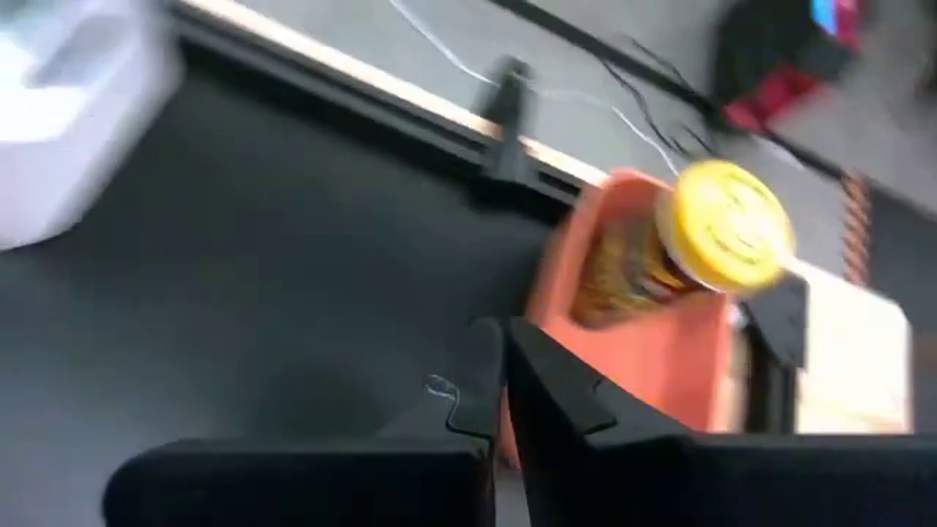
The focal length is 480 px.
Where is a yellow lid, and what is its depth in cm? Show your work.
Pixel: (729, 236)
Endpoints: (671, 197), (783, 258)
Span in pixels = √((783 − 671)² + (258 − 197)²) = 128 px
Real span ≈ 4.6 cm
Depth = focal length × real span / span in pixels = 480 × 4.6 / 128 = 17.2 cm
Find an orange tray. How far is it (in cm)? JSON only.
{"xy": [662, 353], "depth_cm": 26.0}
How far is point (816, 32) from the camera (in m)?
1.160
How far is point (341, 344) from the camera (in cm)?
23.0
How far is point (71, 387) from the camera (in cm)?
19.7
